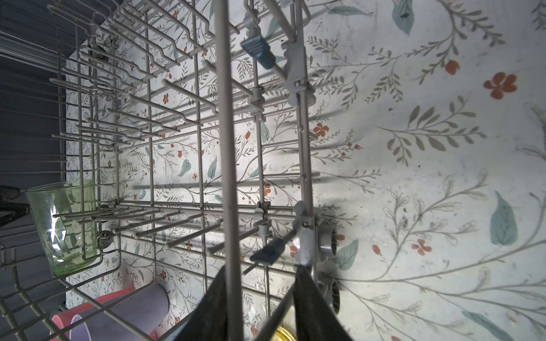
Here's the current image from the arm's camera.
the green cup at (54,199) left/right of gripper:
Left
the green cup along-axis offset from the jaw tips:
196 millimeters
